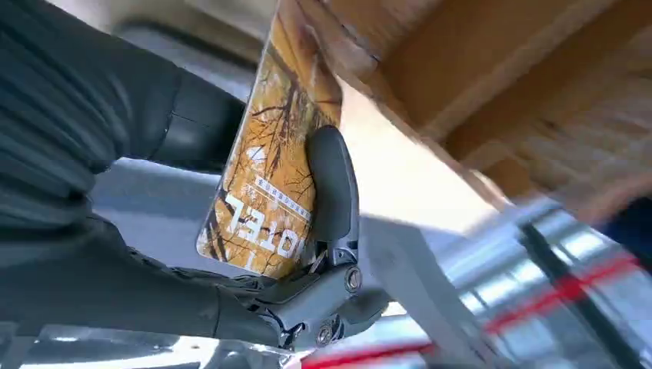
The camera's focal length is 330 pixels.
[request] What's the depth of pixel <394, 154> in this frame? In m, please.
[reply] 0.325 m
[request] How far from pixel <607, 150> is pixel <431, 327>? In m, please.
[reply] 1.157 m
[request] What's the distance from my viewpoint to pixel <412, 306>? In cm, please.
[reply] 119.0 cm
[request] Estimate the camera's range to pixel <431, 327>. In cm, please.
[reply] 112.4 cm
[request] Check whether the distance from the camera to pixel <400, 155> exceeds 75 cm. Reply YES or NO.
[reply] NO
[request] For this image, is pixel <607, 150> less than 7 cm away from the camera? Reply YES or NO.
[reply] NO
